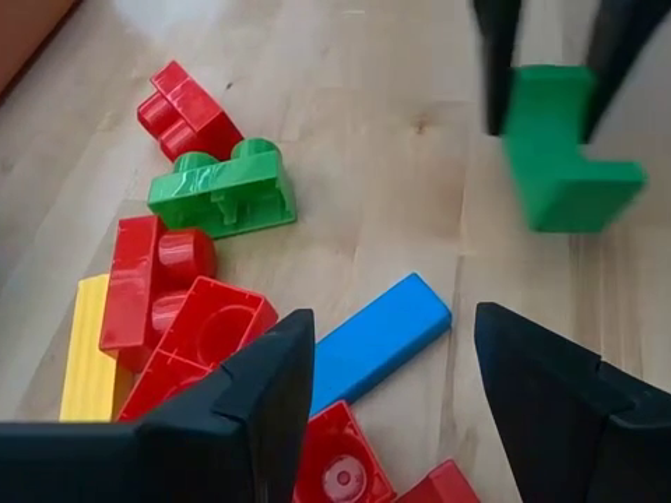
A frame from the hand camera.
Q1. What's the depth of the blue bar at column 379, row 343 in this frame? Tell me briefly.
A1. Around 17.4 centimetres.

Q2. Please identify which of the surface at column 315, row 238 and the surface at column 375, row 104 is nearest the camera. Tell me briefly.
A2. The surface at column 315, row 238.

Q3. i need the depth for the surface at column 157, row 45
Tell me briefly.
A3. Roughly 33.2 centimetres.

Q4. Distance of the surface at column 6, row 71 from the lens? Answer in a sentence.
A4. The camera is 32.9 centimetres from the surface at column 6, row 71.

